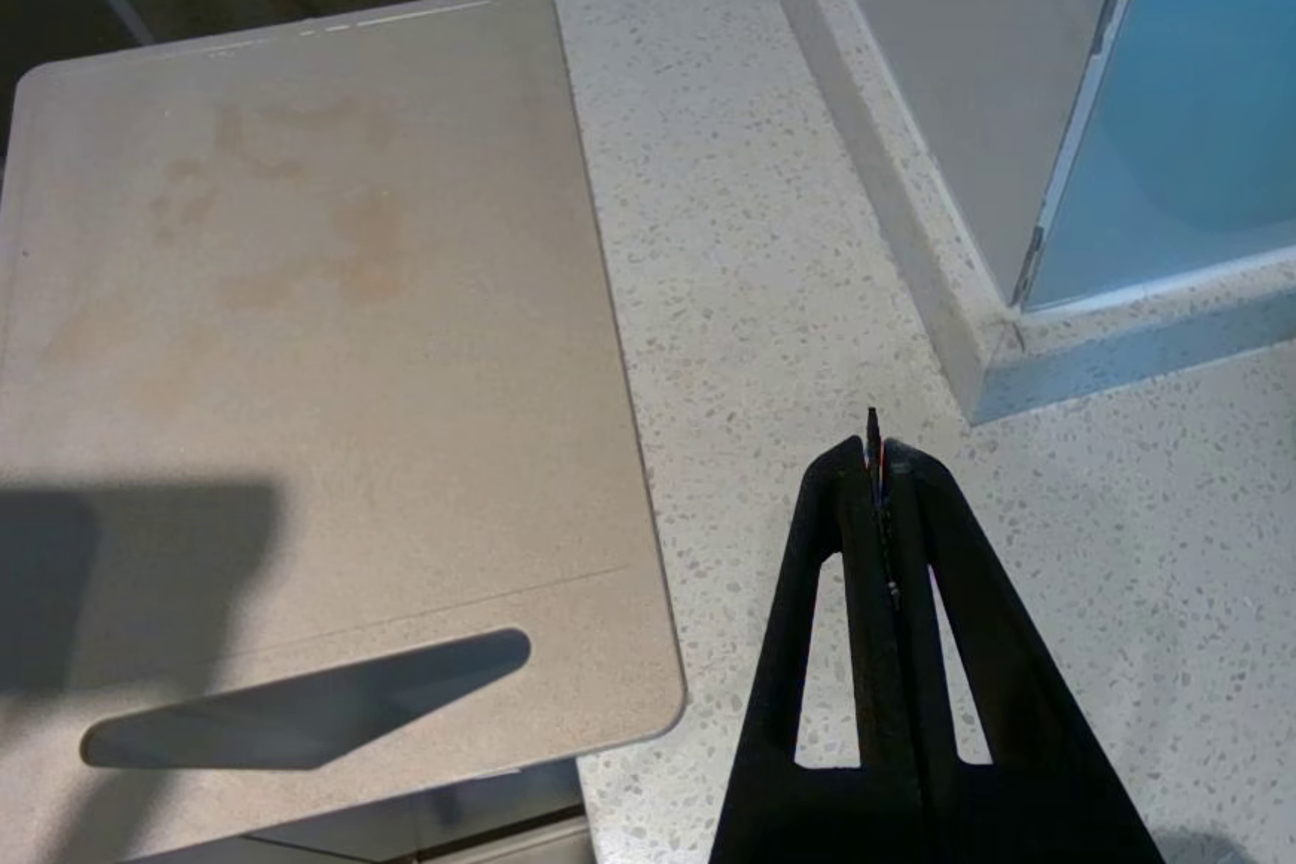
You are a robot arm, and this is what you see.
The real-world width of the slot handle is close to 0.03 meters.
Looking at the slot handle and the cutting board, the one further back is the cutting board.
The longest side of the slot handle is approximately 0.13 meters.
